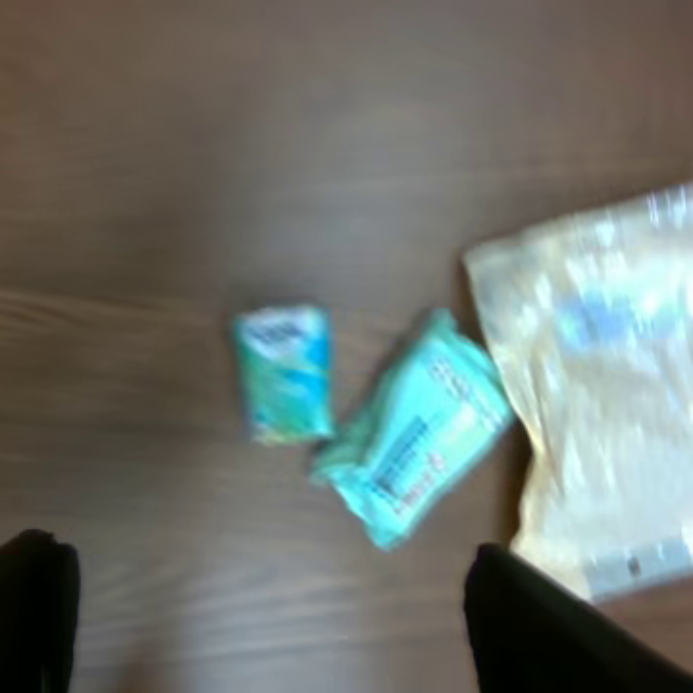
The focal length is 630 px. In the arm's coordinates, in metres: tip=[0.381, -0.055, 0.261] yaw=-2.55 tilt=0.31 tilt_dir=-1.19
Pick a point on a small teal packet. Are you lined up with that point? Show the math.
Small teal packet: at (412, 441)
Where the gripper would land: (235, 339)
Gap right in the image ≈ 0.101 m
Gap up in the image ≈ -0.058 m
Image right, in the arm's axes = (cos(yaw), sin(yaw)) = (cos(-2.55), sin(-2.55)) = (-0.830, -0.558)
Image up, in the arm's axes = (-sin(yaw), cos(yaw)) = (0.558, -0.830)
Move = gap right × image right + gap up × image up = 0.101 × (-0.830, -0.558) + (-0.058) × (0.558, -0.830) = (-0.116, -0.008) m
New position = tip + move = (0.381, -0.055) + (-0.116, -0.008) = (0.265, -0.063) m
Distance to move = √((-0.116)² + (-0.008)²) = 0.116 m
Lined up (within 0.02 m)? 0.116 ≥ 0.02, so no
